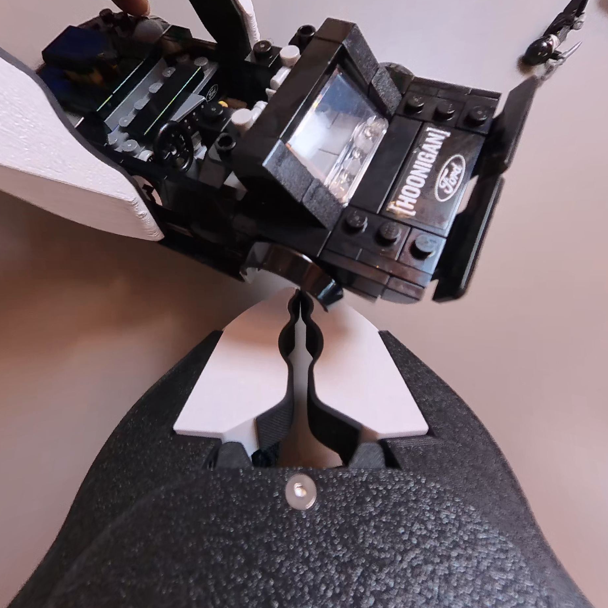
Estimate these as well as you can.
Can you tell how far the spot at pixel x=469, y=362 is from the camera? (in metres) Relative to the camera, the spot at pixel x=469, y=362 sits at a depth of 0.18 m.
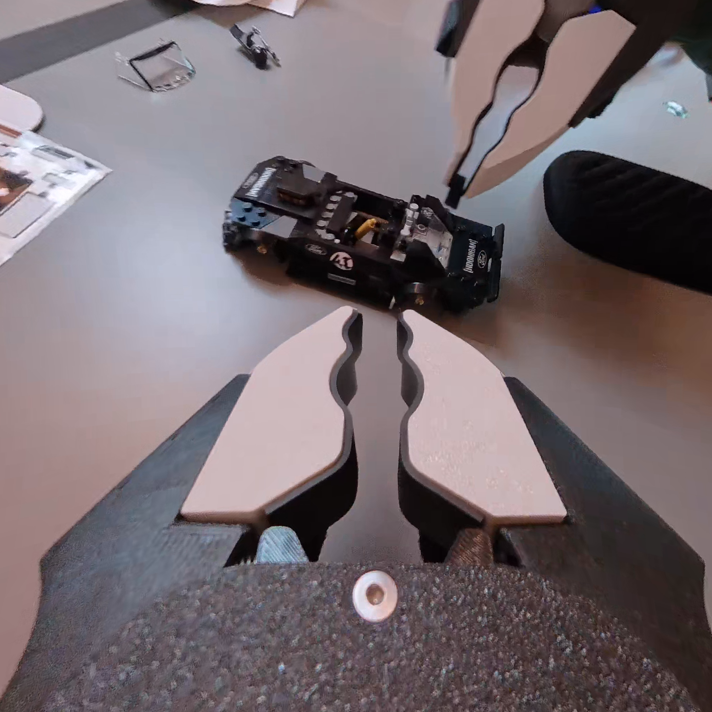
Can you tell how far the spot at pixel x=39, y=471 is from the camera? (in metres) Relative to the camera, the spot at pixel x=39, y=471 sits at a depth of 0.16 m.
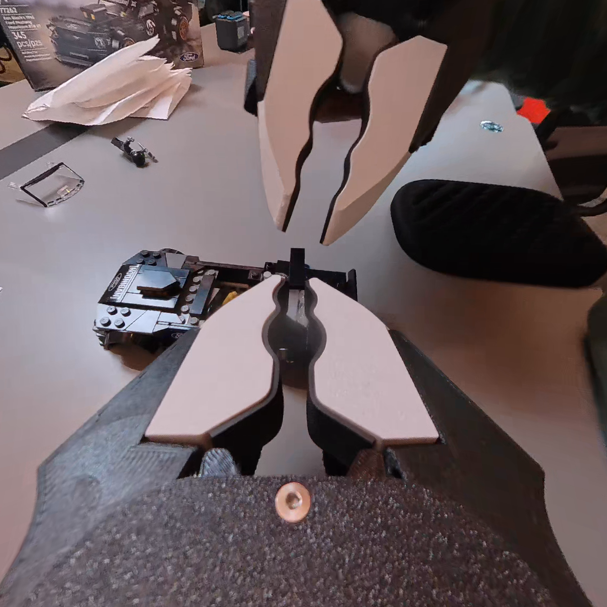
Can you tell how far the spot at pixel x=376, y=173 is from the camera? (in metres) Relative to the camera, the spot at pixel x=376, y=173 sits at a depth of 0.13 m.
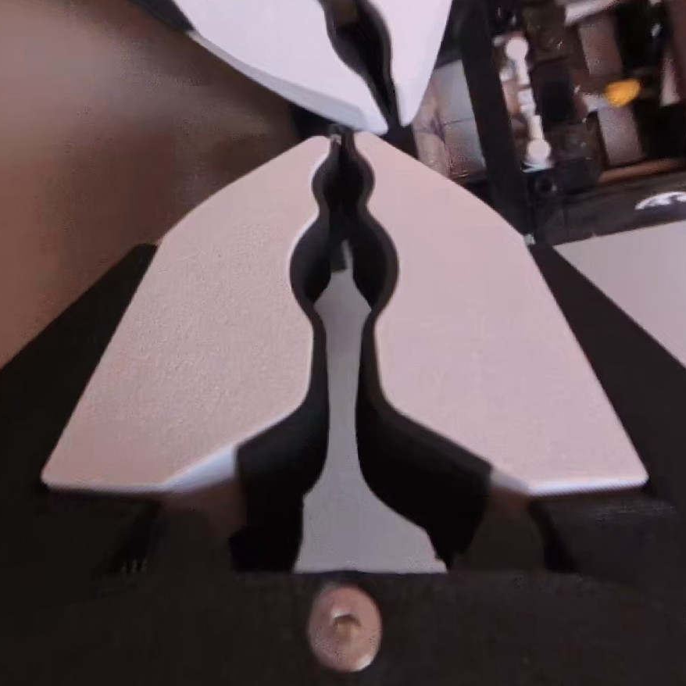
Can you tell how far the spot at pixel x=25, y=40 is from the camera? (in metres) Relative to the camera, the spot at pixel x=25, y=40 sits at a depth of 0.20 m.
